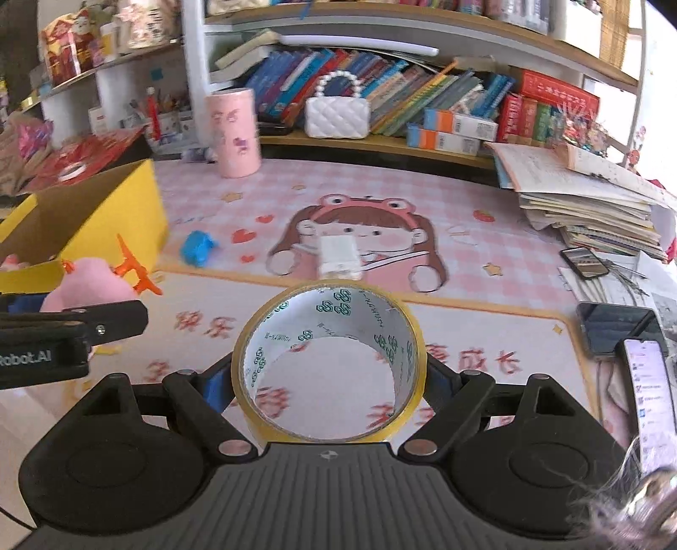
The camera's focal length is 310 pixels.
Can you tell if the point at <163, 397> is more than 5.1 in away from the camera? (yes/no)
No.
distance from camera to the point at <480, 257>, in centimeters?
I'd say 36.8 cm.
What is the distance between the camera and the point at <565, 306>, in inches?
Close to 11.8 in.
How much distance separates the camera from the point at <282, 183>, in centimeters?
It's about 52.3 cm away.
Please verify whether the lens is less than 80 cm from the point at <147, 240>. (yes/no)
Yes.
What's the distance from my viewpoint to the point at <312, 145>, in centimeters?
It's about 59.6 cm away.
